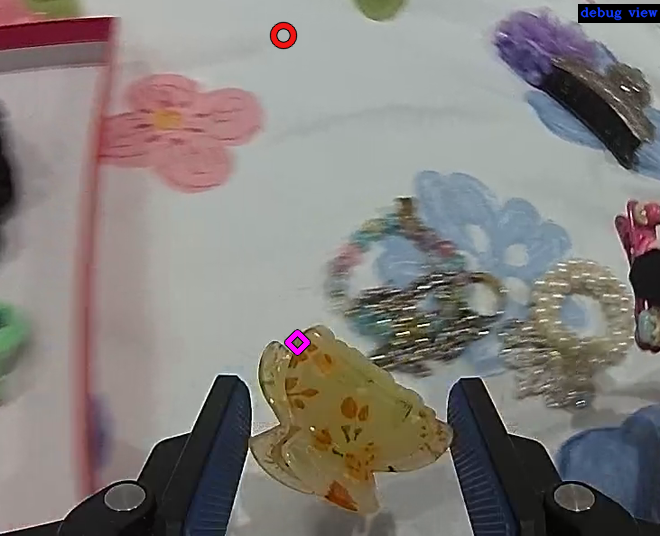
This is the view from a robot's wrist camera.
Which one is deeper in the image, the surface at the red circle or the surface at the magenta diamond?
the surface at the red circle
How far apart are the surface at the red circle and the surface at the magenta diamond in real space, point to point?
240 mm
